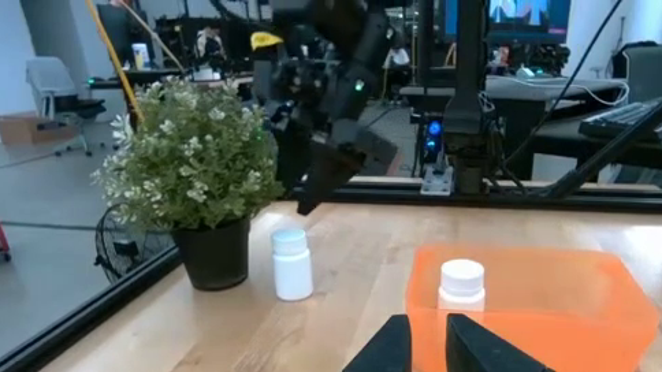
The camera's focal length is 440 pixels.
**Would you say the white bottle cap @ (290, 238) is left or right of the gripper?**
left

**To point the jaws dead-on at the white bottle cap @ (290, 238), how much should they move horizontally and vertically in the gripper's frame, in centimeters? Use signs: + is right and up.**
(-10.5, -8.4)

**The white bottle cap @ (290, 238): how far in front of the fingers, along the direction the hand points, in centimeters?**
32.4

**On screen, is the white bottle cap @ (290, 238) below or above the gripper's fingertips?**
above

